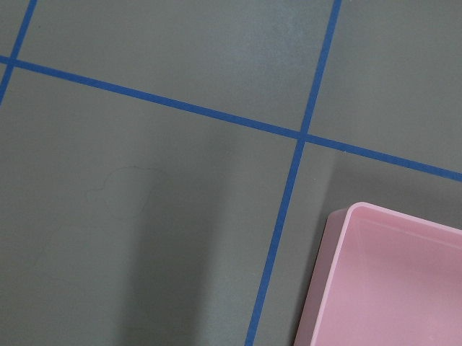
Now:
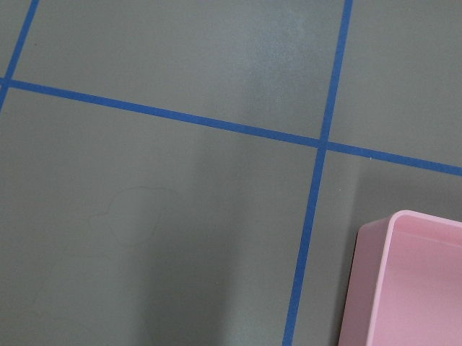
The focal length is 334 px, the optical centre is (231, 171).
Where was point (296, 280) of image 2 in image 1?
[269, 257]
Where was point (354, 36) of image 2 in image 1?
[339, 35]
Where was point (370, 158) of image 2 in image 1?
[345, 151]
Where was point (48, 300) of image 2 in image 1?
[47, 264]
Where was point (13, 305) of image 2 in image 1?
[16, 267]
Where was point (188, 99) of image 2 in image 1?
[180, 87]
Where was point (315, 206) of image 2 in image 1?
[290, 193]
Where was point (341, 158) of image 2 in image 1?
[318, 150]
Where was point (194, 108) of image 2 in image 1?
[186, 96]
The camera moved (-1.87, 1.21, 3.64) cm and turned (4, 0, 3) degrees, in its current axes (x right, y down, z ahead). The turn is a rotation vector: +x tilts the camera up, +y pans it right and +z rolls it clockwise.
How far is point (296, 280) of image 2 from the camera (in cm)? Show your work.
Same point in image 1: (269, 257)
Lens distortion: small
Without the rotation = (269, 257) rotated by (-4, 0, -3) degrees = (275, 280)
Disparity in x = 275 − 296 = -21 px
Pixels from centre = 275 − 231 = 44 px
Depth = (focal length × move right − pixels from centre × move ahead) / disparity = (334 × (-1.87) − 44 × 3.64) / (-21) = (-624.58 − 160.16) / (-21) = -784.74 / (-21) = 37.4 cm
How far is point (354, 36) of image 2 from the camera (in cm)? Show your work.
Same point in image 1: (339, 35)
Lens distortion: small
Without the rotation = (339, 35) rotated by (-4, 0, -3) degrees = (330, 56)
Disparity in x = 330 − 354 = -24 px
Pixels from centre = 330 − 231 = 99 px
Depth = (focal length × move right − pixels from centre × move ahead) / disparity = (334 × (-1.87) − 99 × 3.64) / (-24) = (-624.58 − 360.36) / (-24) = -984.94 / (-24) = 41.0 cm
